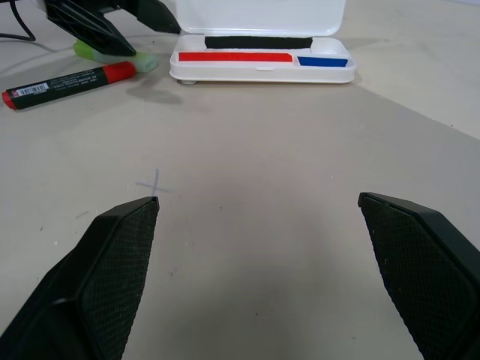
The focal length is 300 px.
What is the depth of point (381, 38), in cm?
41.9
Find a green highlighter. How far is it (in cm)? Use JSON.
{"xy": [145, 61], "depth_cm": 33.8}
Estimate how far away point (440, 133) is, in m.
0.26
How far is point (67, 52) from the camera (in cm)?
37.8
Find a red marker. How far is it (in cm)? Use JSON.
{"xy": [19, 97], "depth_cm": 27.8}
